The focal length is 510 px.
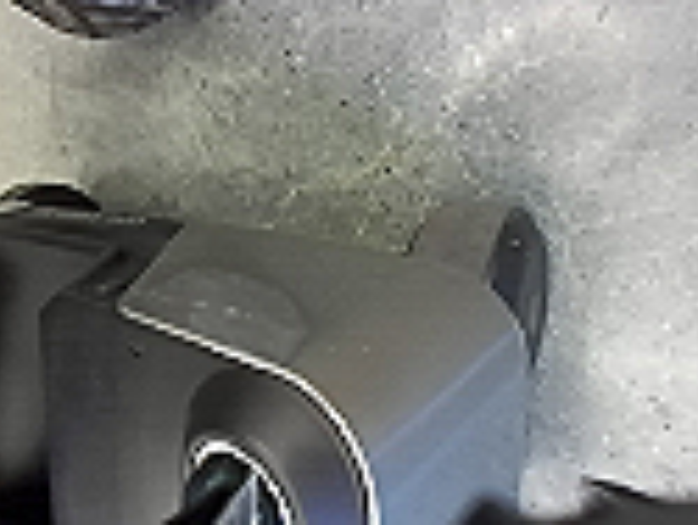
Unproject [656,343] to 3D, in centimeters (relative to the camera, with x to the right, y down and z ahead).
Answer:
(21.7, 5.7, 35.8)

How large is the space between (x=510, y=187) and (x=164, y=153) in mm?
405

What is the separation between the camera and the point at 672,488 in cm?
37.2

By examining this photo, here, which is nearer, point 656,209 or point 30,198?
point 656,209

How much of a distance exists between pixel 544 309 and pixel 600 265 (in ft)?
0.19

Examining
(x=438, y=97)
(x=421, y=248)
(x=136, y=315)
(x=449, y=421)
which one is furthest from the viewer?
(x=438, y=97)

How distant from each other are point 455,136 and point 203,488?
314mm

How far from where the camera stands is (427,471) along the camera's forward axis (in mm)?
191

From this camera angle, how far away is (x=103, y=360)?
0.840 ft

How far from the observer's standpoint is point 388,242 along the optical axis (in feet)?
1.50

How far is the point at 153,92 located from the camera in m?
0.58

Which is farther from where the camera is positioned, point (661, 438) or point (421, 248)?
point (661, 438)

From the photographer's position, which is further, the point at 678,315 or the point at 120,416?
the point at 678,315

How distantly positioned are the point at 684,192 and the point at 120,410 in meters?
0.36

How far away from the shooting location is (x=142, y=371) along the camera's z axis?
0.24 metres

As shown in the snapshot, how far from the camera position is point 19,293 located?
1.303 feet

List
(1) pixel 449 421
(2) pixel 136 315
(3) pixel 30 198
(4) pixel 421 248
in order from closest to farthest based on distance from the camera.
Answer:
(1) pixel 449 421 → (2) pixel 136 315 → (4) pixel 421 248 → (3) pixel 30 198

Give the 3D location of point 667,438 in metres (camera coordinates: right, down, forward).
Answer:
(0.233, 0.129, 0.371)

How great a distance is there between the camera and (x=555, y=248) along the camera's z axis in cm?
37.8

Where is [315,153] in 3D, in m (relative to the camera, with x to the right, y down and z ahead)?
(-0.031, -0.103, 0.475)

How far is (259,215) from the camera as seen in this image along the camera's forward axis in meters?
0.54

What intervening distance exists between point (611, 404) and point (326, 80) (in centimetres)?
35.4

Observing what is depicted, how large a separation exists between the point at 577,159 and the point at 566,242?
61mm
